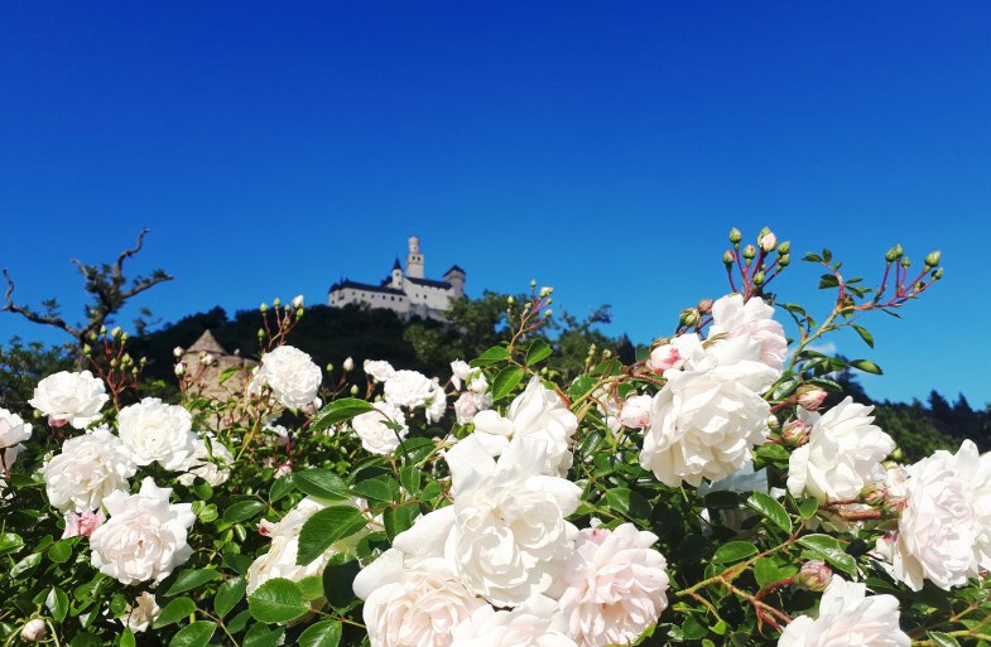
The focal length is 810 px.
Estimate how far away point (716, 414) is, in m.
0.396
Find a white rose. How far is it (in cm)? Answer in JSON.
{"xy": [504, 521], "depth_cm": 35.3}
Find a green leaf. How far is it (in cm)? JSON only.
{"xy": [327, 531], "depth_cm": 39.9}
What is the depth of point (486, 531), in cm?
34.3
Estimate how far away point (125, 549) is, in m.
0.515
